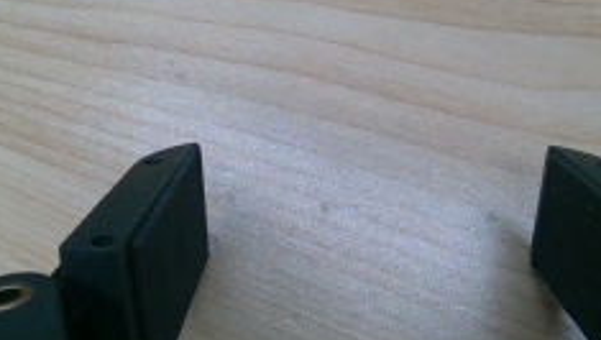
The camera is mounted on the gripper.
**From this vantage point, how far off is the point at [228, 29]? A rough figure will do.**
5 in.

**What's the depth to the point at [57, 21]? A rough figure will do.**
5 in.

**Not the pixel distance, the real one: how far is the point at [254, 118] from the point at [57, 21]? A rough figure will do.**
2 in.

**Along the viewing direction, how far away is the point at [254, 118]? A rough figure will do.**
5 in.

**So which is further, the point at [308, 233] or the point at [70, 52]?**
The point at [70, 52].

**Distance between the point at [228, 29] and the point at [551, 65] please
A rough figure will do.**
3 in.

